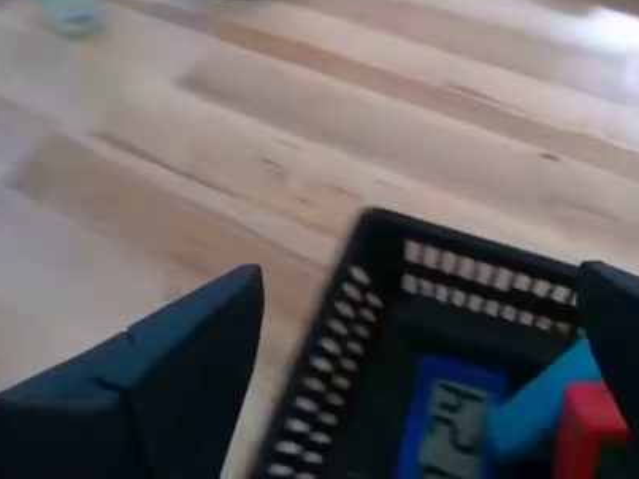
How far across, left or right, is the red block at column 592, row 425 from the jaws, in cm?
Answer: right 4.5
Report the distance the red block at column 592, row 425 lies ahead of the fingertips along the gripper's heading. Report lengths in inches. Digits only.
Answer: 0.4
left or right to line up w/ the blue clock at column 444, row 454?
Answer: right
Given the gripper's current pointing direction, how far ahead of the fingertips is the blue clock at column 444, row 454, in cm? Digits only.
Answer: 3.8
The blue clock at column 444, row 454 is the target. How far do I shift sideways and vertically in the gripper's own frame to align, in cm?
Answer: right 1.0; down 9.2
